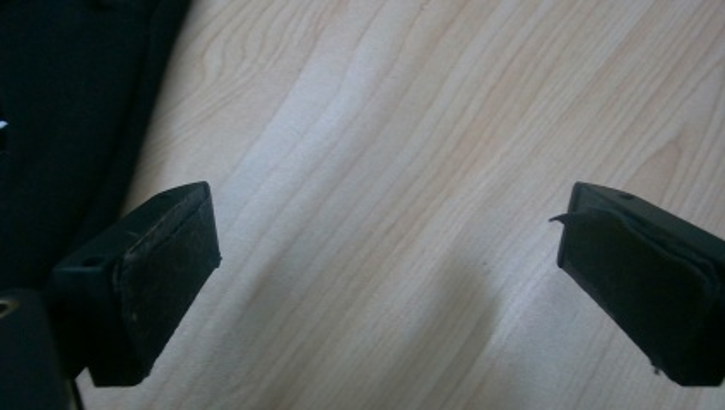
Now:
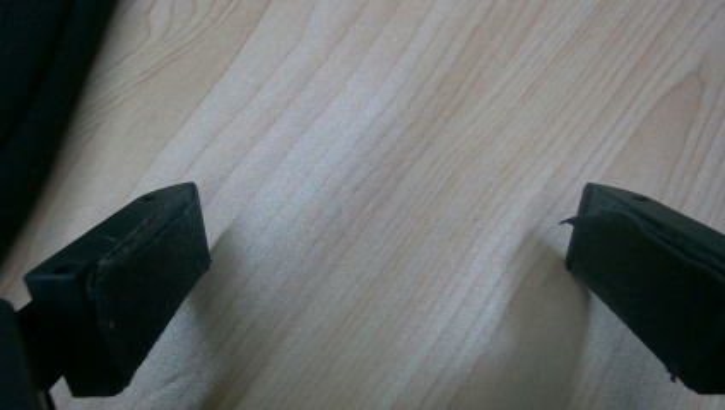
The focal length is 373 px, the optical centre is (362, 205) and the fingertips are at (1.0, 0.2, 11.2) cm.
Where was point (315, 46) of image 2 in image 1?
[352, 98]
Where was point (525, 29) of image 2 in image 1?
[534, 92]
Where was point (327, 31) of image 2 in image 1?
[362, 84]
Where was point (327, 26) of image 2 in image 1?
[362, 79]
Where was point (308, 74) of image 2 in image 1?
[346, 124]
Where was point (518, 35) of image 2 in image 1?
[528, 97]
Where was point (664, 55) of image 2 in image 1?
[650, 123]
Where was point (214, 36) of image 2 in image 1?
[262, 83]
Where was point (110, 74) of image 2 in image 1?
[171, 114]
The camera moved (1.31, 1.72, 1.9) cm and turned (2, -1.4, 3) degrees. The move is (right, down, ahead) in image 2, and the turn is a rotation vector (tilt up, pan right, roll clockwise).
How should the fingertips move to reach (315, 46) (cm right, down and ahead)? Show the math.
In image 1: (352, 98)
Lens distortion: small
Without the rotation = (352, 98) rotated by (-2, 1.4, -3) degrees = (356, 112)
Shift in y = 112 − 46 = 66 px
Pixels from centre = 112 − 205 = -93 px
Depth = (focal length × move down − pixels from centre × move ahead) ÷ shift = (373 × 1.72 − (-93) × 1.9) ÷ 66 = (641.56 − (-176.7)) ÷ 66 = 818.26 ÷ 66 = 12.4 cm
Right of the camera = (x − centre x) × depth ÷ focal length = (315 − 362) × 12.4 ÷ 373 = -1.6 cm
Down from the camera = (y − centre y) × depth ÷ focal length = (46 − 205) × 12.4 ÷ 373 = -5.3 cm
From the fingertips = (right, down, depth) − fingertips = (-1.6, -5.3, 12.4) − (1.0, 0.2, 11.2) = (-2.6, -5.5, 1.2) cm
Between the fingers? no
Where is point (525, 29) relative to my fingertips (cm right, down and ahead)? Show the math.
In image 1: (534, 92)
Lens distortion: small
Without the rotation = (534, 92) rotated by (-2, 1.4, -3) degrees = (537, 96)
Shift in y = 96 − 29 = 67 px
Pixels from centre = 96 − 205 = -109 px
Depth = (focal length × move down − pixels from centre × move ahead) ÷ shift = (373 × 1.72 − (-109) × 1.9) ÷ 67 = (641.56 − (-207.1)) ÷ 67 = 848.66 ÷ 67 = 12.7 cm
Right of the camera = (x − centre x) × depth ÷ focal length = (525 − 362) × 12.7 ÷ 373 = 5.5 cm
Down from the camera = (y − centre y) × depth ÷ focal length = (29 − 205) × 12.7 ÷ 373 = -6.0 cm
From the fingertips = (right, down, depth) − fingertips = (5.5, -6.0, 12.7) − (1.0, 0.2, 11.2) = (4.5, -6.2, 1.5) cm
Between the fingers? no
